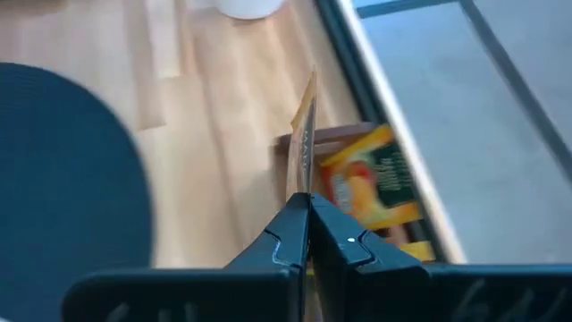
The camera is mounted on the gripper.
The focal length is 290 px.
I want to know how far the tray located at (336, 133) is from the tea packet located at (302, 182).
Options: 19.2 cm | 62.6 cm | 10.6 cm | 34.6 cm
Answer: 10.6 cm
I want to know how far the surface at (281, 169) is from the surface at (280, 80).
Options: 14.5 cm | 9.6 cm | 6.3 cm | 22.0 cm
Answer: 9.6 cm
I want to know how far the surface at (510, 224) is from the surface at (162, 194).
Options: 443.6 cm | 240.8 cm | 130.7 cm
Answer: 130.7 cm
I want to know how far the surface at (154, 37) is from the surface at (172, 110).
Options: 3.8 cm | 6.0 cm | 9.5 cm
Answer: 9.5 cm
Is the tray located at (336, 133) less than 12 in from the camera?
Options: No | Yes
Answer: Yes
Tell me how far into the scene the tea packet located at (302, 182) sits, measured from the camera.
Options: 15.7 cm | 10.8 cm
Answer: 10.8 cm
